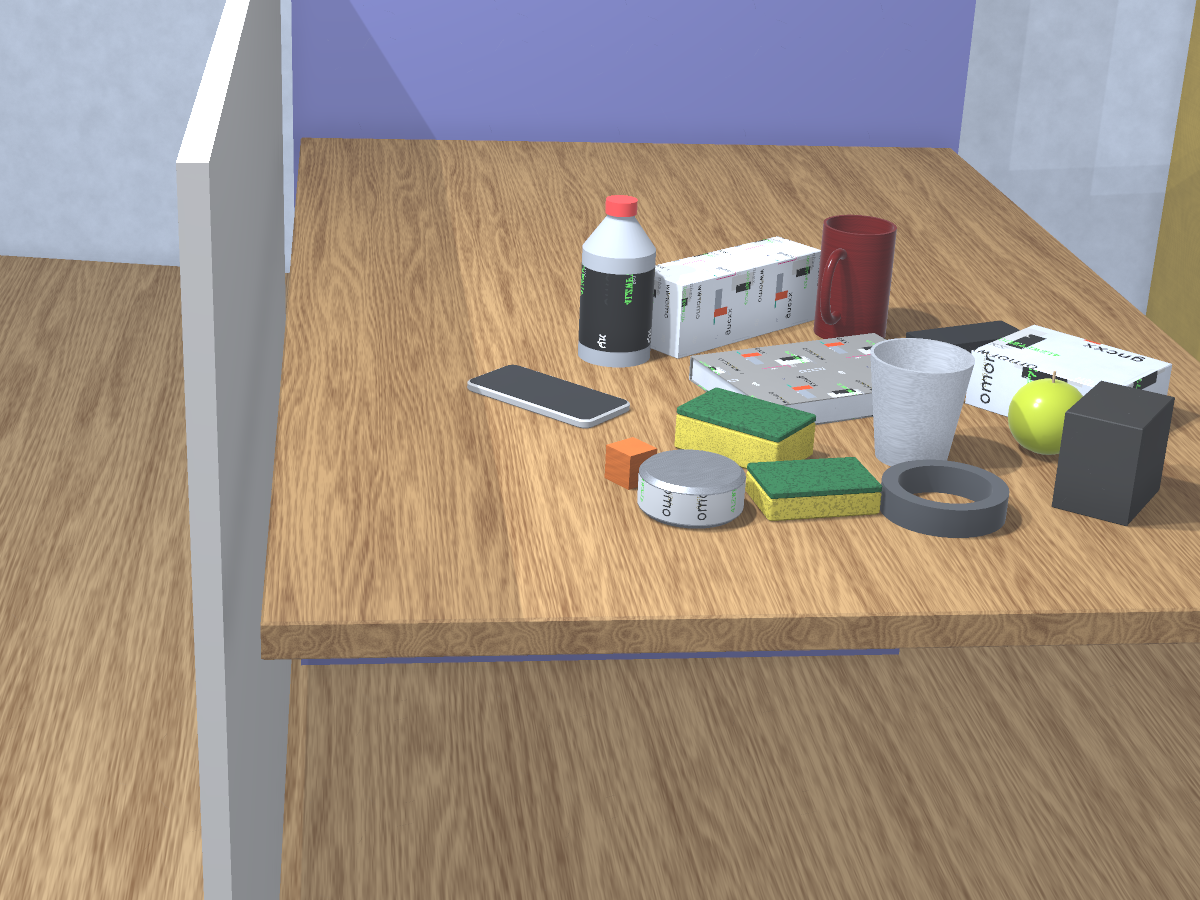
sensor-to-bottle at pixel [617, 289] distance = 1.83 m
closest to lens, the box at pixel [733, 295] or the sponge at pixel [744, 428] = the sponge
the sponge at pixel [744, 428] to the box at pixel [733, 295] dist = 0.32 m
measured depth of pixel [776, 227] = 2.34 m
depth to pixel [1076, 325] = 2.04 m
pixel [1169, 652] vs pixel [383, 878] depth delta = 0.66 m
